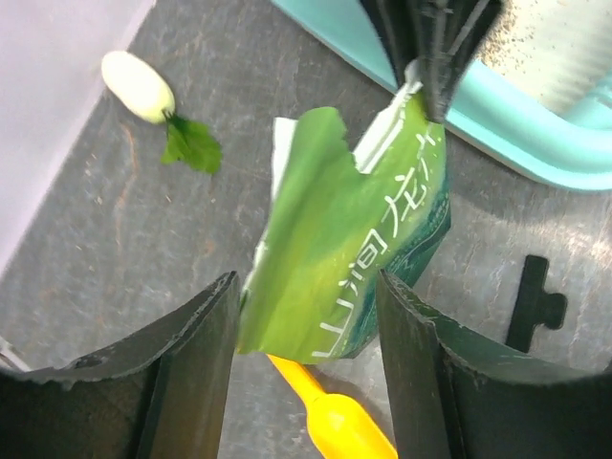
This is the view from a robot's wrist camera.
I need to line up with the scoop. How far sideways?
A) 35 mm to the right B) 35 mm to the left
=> A
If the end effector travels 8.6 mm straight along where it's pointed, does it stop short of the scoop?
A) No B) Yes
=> B
